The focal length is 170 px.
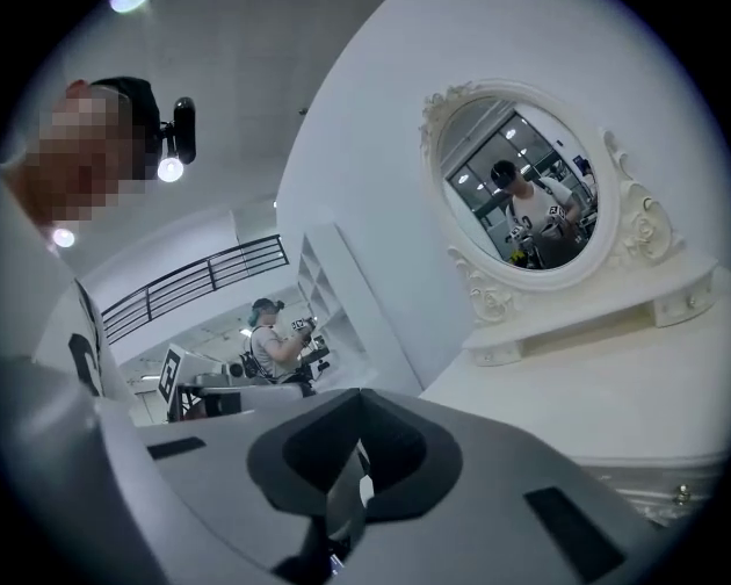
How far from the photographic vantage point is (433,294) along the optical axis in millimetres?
810

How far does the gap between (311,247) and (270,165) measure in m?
3.804

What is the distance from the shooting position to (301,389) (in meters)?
0.129

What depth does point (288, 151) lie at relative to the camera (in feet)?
10.589

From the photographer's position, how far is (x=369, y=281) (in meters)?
1.235

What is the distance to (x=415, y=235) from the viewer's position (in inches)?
30.17

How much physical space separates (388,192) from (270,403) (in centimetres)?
91.1

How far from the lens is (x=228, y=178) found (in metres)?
2.910

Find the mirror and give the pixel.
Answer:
(534, 188)

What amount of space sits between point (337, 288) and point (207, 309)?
2896 millimetres

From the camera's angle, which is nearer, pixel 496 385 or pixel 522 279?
pixel 496 385

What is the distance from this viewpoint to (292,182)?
180.3cm

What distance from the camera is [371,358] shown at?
107.9 cm

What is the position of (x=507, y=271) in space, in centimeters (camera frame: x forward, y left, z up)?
(46.4, -44.6, 7.1)

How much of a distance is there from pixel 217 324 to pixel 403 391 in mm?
3669

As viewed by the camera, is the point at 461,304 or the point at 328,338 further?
the point at 328,338

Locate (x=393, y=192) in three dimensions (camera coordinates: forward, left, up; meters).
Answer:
(0.764, -0.135, 0.475)

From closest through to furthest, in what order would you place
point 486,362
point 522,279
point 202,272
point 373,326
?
point 522,279 < point 486,362 < point 373,326 < point 202,272
